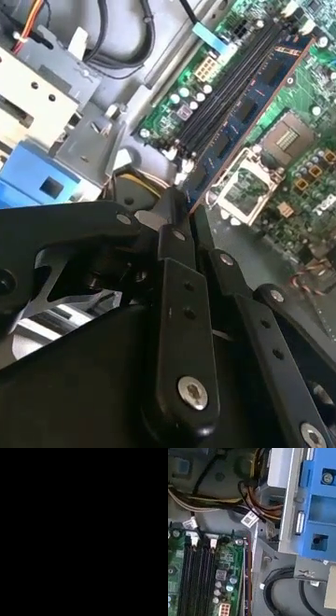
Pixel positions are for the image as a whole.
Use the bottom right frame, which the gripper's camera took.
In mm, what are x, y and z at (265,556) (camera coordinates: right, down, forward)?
(16, 29, 384)

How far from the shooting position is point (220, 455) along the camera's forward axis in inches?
14.45

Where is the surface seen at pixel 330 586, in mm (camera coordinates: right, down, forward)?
(54, 38, 230)

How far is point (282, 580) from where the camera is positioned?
15.39 inches

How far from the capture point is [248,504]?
321 millimetres

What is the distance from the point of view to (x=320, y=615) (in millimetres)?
372

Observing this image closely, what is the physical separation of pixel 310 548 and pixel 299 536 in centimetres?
1.2

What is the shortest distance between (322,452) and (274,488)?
0.04 metres

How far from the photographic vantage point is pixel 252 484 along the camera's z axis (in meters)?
0.30

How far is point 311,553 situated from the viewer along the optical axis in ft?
0.71

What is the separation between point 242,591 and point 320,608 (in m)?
0.10

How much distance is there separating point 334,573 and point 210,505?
17.9 centimetres

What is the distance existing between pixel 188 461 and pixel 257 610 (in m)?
0.19

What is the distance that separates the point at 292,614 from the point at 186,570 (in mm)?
140

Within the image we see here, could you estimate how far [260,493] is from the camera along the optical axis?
295mm

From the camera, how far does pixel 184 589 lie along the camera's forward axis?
1.182 ft

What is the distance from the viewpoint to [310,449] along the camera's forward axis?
0.721 feet

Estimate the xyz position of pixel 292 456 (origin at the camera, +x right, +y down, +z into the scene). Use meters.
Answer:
(0.026, -0.050, 0.219)
